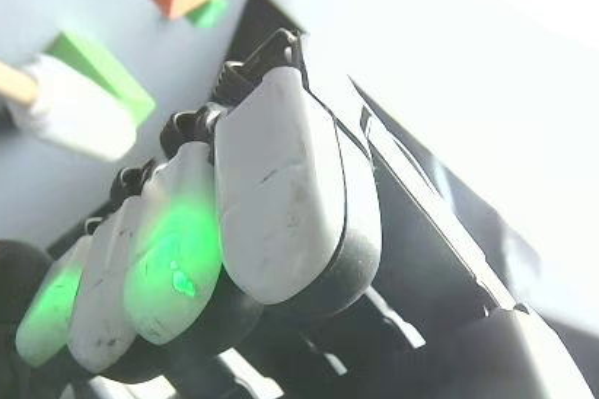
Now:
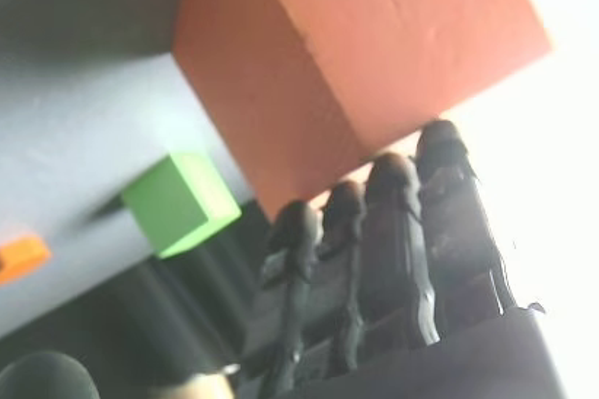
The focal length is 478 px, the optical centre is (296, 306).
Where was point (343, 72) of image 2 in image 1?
out of view
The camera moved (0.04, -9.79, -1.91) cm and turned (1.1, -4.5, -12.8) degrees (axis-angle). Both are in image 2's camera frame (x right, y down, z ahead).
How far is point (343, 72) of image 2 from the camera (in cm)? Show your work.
Match in image 1: out of view, so can't triangulate
Estimated depth ≈ 15.3 cm
